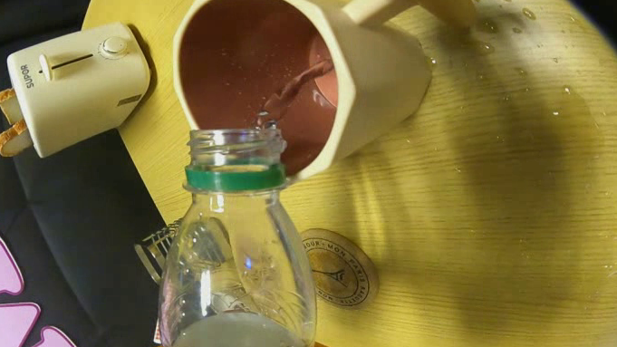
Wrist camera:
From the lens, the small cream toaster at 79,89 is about 23.1 cm away.
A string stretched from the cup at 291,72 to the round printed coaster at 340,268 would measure 18.8 cm.
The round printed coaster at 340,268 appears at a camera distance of 25.0 cm.
